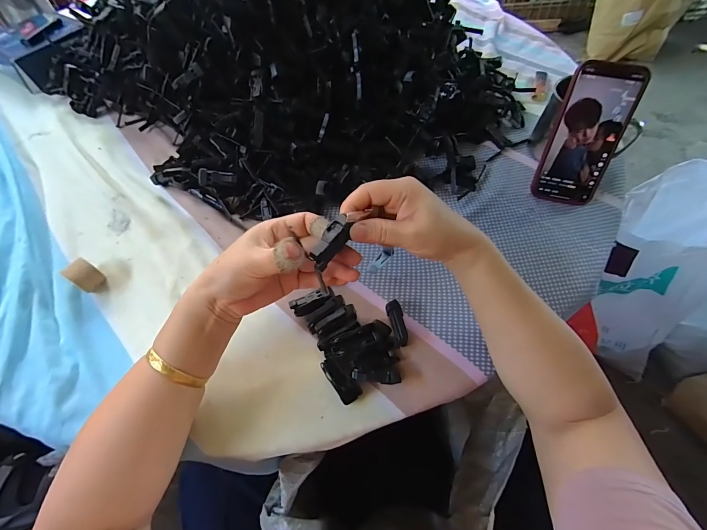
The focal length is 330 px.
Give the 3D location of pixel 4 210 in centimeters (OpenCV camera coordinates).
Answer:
(-45.6, -7.2, 43.6)

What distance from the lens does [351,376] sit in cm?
31.5

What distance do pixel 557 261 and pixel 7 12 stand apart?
42.74 inches

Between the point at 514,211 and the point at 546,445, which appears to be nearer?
the point at 546,445

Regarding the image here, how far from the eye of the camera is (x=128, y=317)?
0.36 meters

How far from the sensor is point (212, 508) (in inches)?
18.46

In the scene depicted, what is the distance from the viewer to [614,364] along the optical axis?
1.10 meters

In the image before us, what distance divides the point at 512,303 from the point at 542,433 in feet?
0.41

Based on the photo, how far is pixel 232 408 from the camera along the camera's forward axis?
0.31m

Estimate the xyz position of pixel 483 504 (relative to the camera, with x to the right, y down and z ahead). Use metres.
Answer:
(0.168, 0.310, 0.432)

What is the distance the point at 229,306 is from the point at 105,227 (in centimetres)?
27.4

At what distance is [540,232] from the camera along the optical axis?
42.7 cm

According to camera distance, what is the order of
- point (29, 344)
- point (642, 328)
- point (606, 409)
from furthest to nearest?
1. point (642, 328)
2. point (29, 344)
3. point (606, 409)

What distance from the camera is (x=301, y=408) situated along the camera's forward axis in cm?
31.5

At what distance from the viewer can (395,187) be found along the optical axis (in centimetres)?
27.0

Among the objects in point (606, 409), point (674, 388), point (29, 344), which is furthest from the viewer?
point (674, 388)

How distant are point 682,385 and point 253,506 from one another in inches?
52.51

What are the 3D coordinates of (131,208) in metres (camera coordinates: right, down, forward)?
(-0.293, -0.075, 0.440)

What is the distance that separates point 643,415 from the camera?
105.0 cm

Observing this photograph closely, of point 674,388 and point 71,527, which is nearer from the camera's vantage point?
point 71,527

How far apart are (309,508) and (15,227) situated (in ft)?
1.95

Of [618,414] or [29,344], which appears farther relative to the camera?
[29,344]

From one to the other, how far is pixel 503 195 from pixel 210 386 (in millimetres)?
427
